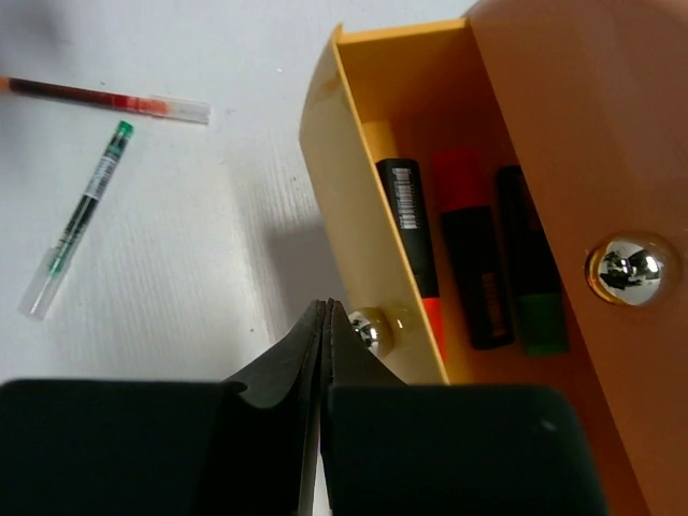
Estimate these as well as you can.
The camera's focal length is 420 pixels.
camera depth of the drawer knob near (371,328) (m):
0.17
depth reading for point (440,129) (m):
0.23
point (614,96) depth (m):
0.12
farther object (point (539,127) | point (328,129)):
point (328,129)
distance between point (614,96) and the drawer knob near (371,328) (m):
0.11
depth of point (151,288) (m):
0.28
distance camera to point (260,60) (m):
0.33
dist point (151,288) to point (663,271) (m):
0.28
